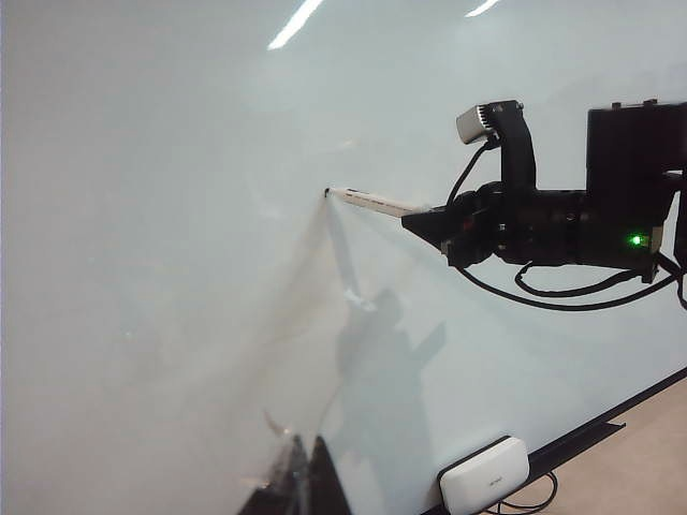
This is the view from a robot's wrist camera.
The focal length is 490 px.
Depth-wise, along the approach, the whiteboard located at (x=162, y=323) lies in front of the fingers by 0.32 meters.
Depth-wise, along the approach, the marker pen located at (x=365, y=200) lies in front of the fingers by 0.40 meters.
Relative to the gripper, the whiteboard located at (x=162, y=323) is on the left.
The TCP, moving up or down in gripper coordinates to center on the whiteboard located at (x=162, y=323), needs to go 0.21 meters down.
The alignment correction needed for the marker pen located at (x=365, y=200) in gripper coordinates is 0.02 meters right and 0.11 meters down.
